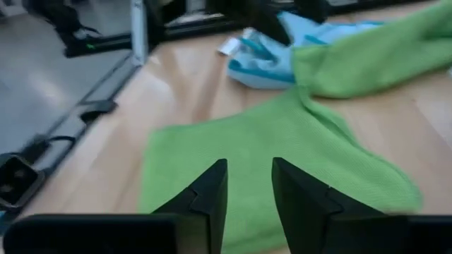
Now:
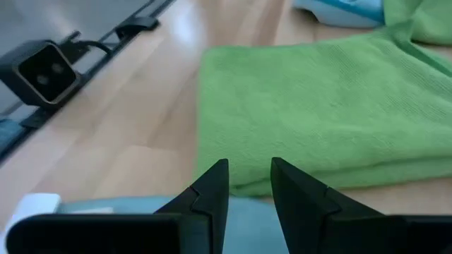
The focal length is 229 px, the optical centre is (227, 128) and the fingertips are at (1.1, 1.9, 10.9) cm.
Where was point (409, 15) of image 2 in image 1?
[313, 76]
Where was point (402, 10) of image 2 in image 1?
[307, 72]
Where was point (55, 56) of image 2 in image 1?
[17, 164]
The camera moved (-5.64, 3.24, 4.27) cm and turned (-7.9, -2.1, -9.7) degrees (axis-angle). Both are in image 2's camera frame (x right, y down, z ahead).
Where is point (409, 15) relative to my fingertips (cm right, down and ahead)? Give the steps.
Match in image 1: (313, 76)
Lens distortion: small
Without the rotation = (313, 76) rotated by (7.9, 2.1, 9.7) degrees = (337, 58)
Shift in x = 337 − 409 = -72 px
Pixels from centre = 337 − 227 = 110 px
Depth = (focal length × move right − pixels from centre × move ahead) / shift = (229 × (-5.64) − 110 × 4.27) / (-72) = (-1291.56 − 469.7) / (-72) = -1761.26 / (-72) = 24.5 cm
Right of the camera ≈ 19.9 cm
Down from the camera ≈ -12.2 cm
Offset = (right, down, depth) − fingertips = (19.9, -12.2, 24.5) − (1.1, 1.9, 10.9) = (18.8, -14.1, 13.6) cm
Between the fingers? no
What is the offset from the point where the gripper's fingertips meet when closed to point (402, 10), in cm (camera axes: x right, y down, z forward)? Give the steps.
Match in image 1: (307, 72)
Lens distortion: small
Without the rotation = (307, 72) rotated by (7.9, 2.1, 9.7) degrees = (332, 52)
Shift in x = 332 − 402 = -70 px
Pixels from centre = 332 − 227 = 105 px
Depth = (focal length × move right − pixels from centre × move ahead) / shift = (229 × (-5.64) − 105 × 4.27) / (-70) = (-1291.56 − 448.35) / (-70) = -1739.91 / (-70) = 24.9 cm
Right of the camera ≈ 19.4 cm
Down from the camera ≈ -13.0 cm
Offset = (right, down, depth) − fingertips = (19.4, -13.0, 24.9) − (1.1, 1.9, 10.9) = (18.3, -14.9, 14.0) cm
Between the fingers? no
